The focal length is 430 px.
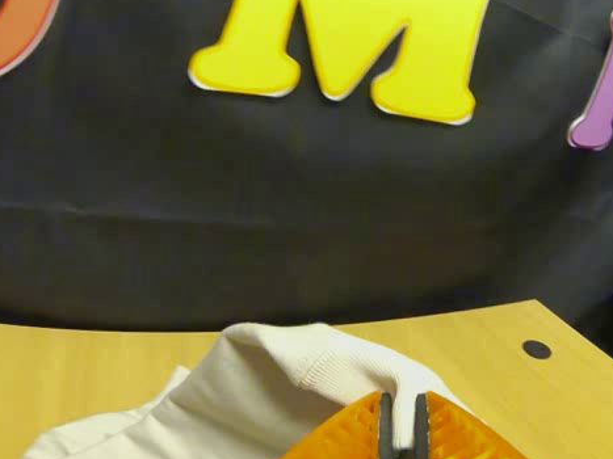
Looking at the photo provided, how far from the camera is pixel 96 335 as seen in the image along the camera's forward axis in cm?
48.6

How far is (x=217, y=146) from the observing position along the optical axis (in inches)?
18.17

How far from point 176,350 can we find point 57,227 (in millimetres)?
224

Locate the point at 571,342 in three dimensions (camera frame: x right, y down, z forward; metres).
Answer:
(0.449, 0.233, 0.601)

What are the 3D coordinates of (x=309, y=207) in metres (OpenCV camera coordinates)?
(0.003, -0.031, 0.531)

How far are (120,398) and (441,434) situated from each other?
413mm

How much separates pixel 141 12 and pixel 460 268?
0.623 metres

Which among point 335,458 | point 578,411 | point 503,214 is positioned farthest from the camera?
point 503,214

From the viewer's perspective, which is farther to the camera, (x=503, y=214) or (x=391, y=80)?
(x=503, y=214)

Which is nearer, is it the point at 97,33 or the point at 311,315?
the point at 97,33

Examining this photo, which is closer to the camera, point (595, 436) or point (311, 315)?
point (595, 436)

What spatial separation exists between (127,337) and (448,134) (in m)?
0.523

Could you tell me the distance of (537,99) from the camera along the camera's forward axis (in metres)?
0.531

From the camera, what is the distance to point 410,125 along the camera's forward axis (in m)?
0.512

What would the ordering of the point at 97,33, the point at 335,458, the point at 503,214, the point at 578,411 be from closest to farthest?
the point at 335,458, the point at 97,33, the point at 578,411, the point at 503,214

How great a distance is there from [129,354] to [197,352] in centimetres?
8.9

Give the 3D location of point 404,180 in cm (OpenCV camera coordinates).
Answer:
(13.1, -7.6, 55.0)

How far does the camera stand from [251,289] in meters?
0.563

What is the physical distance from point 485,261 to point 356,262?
0.246m

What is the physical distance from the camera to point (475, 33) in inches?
18.33

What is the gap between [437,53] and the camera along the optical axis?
1.539 feet

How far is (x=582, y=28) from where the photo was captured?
1.590 feet

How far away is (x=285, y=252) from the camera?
552 millimetres
